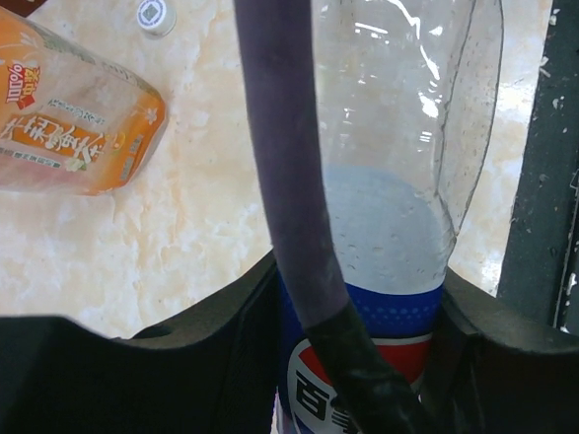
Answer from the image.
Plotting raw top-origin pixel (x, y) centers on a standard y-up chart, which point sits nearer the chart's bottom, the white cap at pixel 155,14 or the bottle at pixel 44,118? the white cap
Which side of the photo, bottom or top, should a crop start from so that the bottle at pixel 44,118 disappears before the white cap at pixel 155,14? bottom
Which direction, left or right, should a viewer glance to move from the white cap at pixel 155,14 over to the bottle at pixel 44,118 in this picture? left
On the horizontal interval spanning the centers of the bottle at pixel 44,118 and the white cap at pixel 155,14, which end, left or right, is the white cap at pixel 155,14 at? right
